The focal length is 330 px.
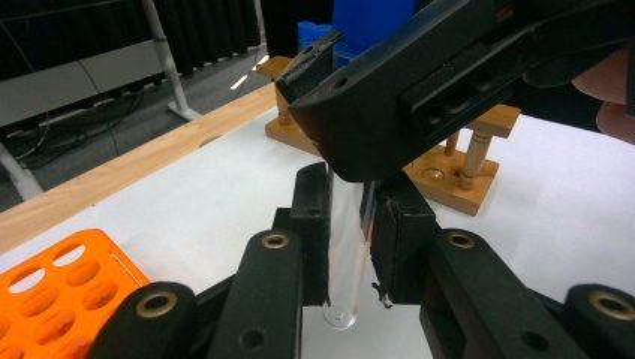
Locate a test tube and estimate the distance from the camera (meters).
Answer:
(345, 247), 0.087 meters

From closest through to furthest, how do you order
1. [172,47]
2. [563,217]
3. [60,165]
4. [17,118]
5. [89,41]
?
[563,217]
[17,118]
[60,165]
[89,41]
[172,47]

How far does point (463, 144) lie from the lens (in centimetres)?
35.3

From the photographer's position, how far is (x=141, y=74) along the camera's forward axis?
5.111 feet

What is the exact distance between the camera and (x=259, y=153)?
359 mm

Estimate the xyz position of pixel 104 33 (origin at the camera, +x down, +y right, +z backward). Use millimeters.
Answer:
(-767, -1116, -1684)

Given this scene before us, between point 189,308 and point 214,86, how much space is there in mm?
2189

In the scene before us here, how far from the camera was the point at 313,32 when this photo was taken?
0.289 m

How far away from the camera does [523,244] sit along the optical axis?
0.823 ft

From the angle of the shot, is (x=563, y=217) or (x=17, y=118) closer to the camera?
(x=563, y=217)

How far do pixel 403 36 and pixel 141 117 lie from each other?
1973mm

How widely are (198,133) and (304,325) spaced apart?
0.313m

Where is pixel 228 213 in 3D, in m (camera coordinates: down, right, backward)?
(0.029, -0.080, -0.290)

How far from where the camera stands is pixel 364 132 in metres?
0.064

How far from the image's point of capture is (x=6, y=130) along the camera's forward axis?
1581mm

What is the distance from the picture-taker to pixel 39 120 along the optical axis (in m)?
1.650

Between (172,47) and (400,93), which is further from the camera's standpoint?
(172,47)

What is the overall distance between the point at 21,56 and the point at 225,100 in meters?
0.898
